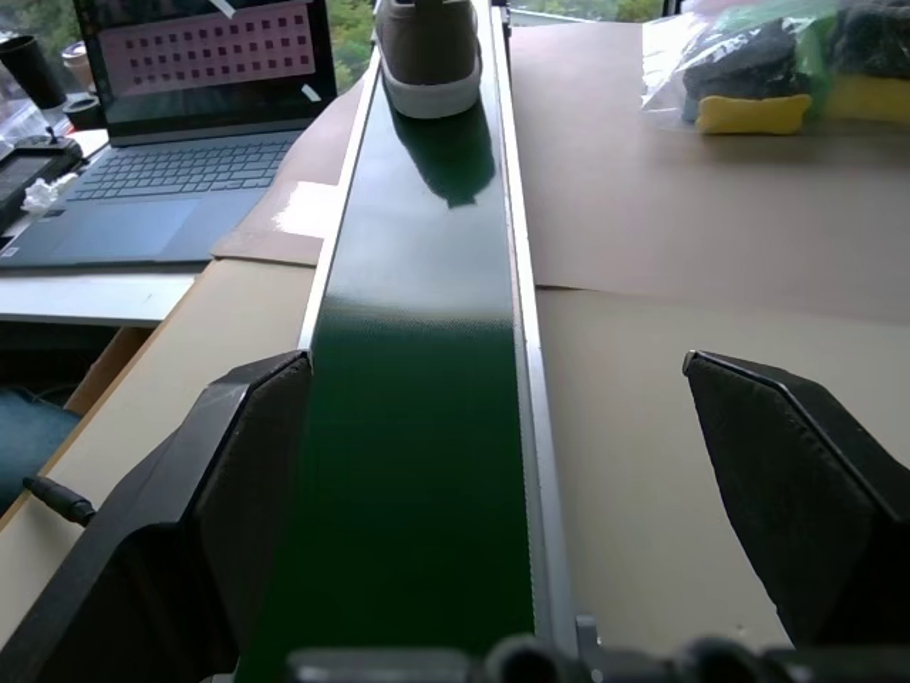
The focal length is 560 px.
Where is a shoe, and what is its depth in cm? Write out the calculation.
Location: (428, 43)
Endpoints: (383, 59), (479, 59)
Span in pixels = 479 - 383 = 96 px
Real span ≈ 5.6 cm
Depth = focal length * real span / span in pixels = 560 * 5.6 / 96 = 32.7 cm
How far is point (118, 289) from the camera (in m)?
0.51
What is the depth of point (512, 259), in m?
0.23
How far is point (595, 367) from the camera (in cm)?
24.3
